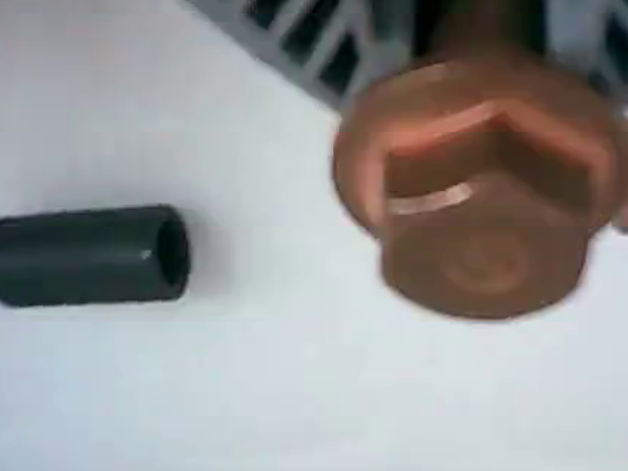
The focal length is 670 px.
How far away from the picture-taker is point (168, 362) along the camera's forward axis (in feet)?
0.877

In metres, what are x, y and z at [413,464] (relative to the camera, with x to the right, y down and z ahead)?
(0.040, 0.092, 0.267)

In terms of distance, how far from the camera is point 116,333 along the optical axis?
0.268 m

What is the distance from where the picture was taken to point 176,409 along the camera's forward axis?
26.4 cm

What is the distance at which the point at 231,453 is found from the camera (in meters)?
0.263

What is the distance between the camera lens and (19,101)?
11.30 inches

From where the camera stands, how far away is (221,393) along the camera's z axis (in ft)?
0.875

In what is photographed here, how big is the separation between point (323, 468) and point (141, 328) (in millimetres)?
93

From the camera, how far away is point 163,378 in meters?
0.266

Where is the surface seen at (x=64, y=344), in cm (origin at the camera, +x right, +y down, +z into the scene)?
(-10.0, 4.4, 26.6)

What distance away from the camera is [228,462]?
263 mm

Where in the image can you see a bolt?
(482,191)
